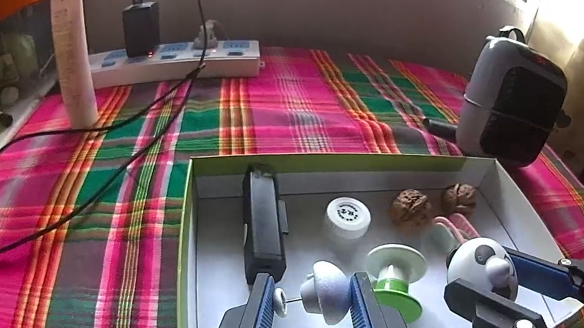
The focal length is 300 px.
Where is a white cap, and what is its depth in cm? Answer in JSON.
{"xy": [347, 217], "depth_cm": 17.3}
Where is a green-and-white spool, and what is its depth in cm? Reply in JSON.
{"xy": [394, 278], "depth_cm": 14.2}
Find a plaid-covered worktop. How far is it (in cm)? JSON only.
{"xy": [66, 264], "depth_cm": 13.9}
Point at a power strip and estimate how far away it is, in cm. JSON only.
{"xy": [175, 61], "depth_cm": 29.2}
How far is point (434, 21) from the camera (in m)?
0.480
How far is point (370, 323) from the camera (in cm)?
8.6
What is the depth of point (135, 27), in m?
0.266
